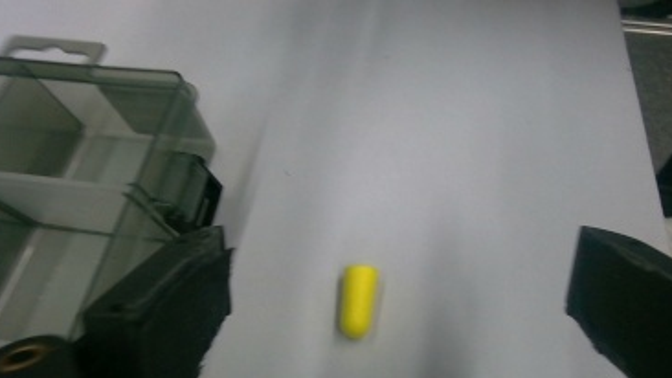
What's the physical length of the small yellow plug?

2.5 centimeters

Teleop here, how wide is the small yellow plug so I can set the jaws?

1.2 centimeters

